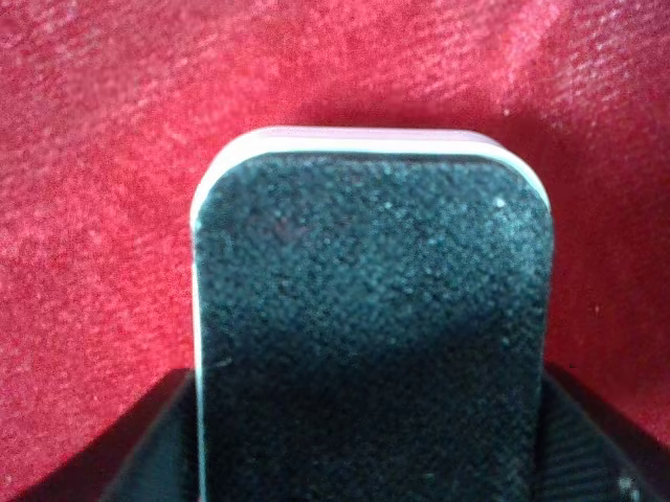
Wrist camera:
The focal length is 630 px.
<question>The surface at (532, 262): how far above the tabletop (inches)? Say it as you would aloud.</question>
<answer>Two inches.</answer>
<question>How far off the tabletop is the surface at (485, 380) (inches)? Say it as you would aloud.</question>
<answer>Two inches.</answer>
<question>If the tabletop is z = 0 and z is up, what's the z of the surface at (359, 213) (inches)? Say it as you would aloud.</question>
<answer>Two inches.</answer>
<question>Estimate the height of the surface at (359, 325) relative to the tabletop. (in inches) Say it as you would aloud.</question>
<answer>Two inches.</answer>
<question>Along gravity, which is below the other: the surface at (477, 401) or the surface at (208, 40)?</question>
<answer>The surface at (208, 40).</answer>
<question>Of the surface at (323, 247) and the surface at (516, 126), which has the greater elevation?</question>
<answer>The surface at (323, 247).</answer>
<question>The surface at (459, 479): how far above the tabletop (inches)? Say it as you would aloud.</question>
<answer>Two inches.</answer>
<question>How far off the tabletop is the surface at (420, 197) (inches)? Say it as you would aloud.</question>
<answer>Two inches.</answer>
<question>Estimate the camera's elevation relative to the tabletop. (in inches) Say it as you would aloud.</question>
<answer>Five inches.</answer>
